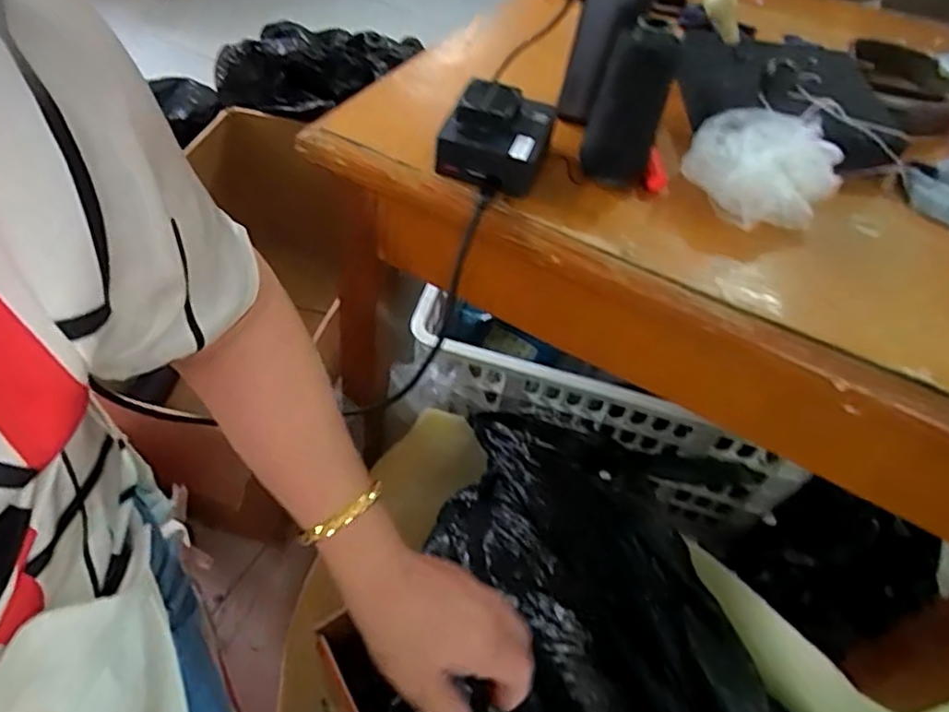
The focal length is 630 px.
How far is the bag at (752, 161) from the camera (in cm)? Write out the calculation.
Endpoints: (681, 160), (842, 160)
Physical size ≈ 11.2 cm
Size in pixels = 842 - 681 = 161 px
Distance = focal length × physical size / size in pixels = 630 × 11.2 / 161 = 43.8 cm
